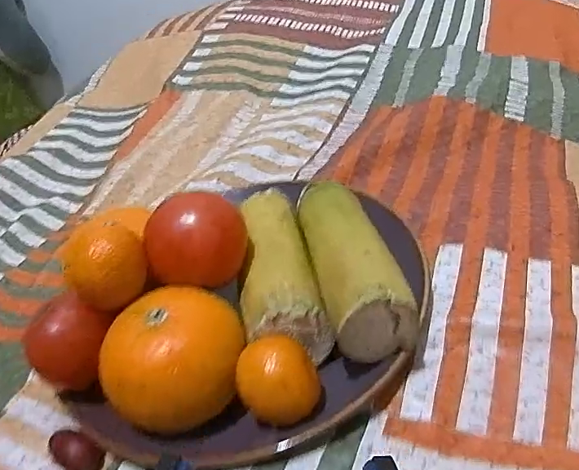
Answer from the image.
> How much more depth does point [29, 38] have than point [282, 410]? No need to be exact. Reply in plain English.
Estimated 122 cm.
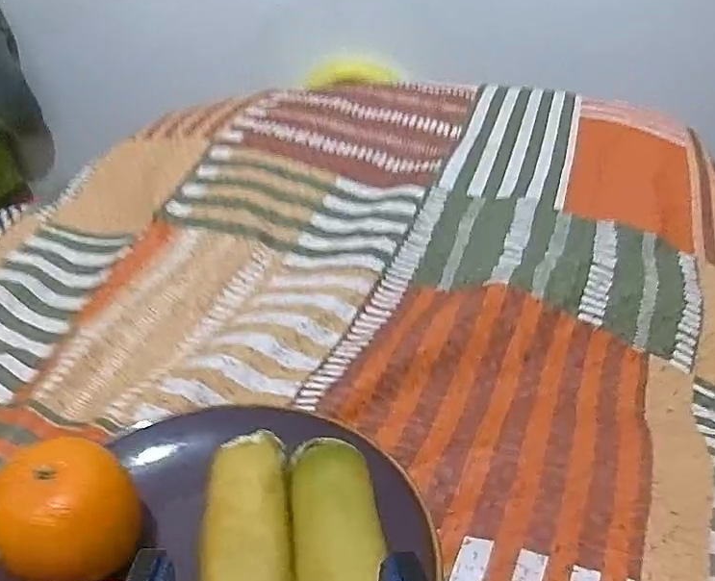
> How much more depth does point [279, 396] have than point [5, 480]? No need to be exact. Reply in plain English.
Estimated 11 cm.
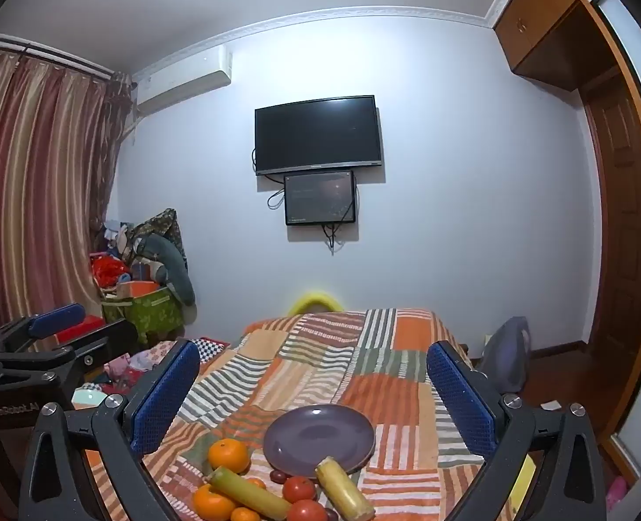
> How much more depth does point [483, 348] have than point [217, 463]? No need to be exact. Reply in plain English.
Estimated 113 cm.
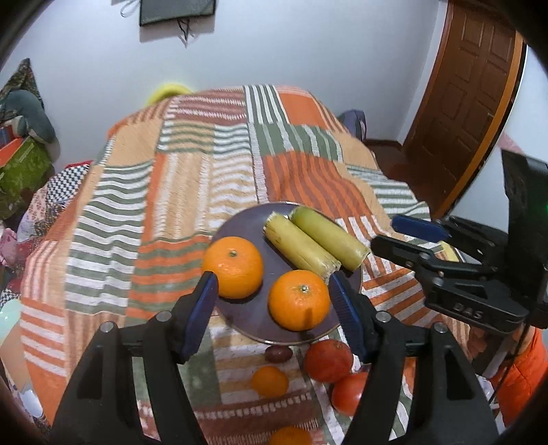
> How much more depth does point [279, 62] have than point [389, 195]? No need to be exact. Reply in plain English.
Estimated 64 cm.
